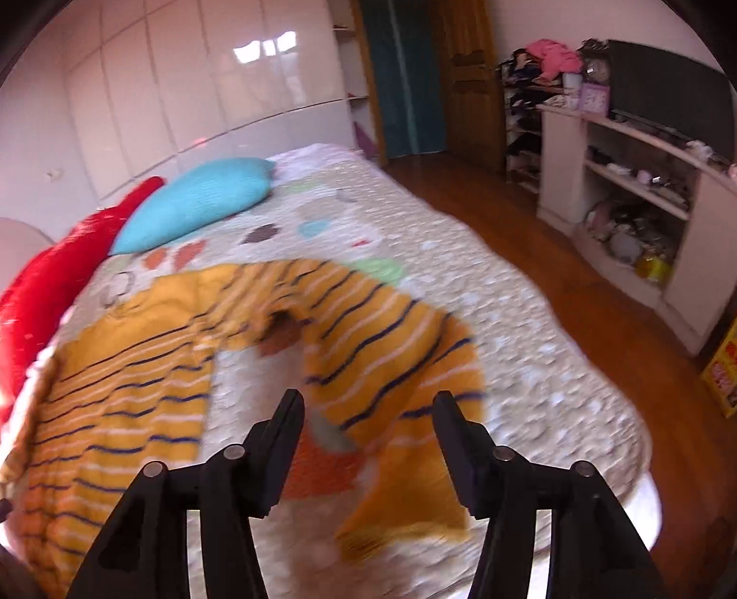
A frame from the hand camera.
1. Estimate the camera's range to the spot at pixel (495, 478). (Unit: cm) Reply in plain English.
Roughly 6.4 centimetres.
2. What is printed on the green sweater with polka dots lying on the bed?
The sweater on the bed isn't green with polka dots; it is yellow-orange with dark blue and pale stripes.
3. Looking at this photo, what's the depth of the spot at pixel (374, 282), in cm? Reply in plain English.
29.2 centimetres, roughly.
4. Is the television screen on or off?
The television screen is dark and looks switched off.
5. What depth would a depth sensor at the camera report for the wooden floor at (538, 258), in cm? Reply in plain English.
The depth is 119.5 centimetres.
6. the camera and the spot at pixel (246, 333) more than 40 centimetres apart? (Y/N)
N.
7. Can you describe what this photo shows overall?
The photo shows a bedroom seen from just above a bed, with a piece of clothing laid out on the patterned bedding and pillows near the far side. Beyond the bed are a cabinet with a television on it, a door and shelves holding assorted belongings. Two black gripper fingers reach in from the bottom of the view.
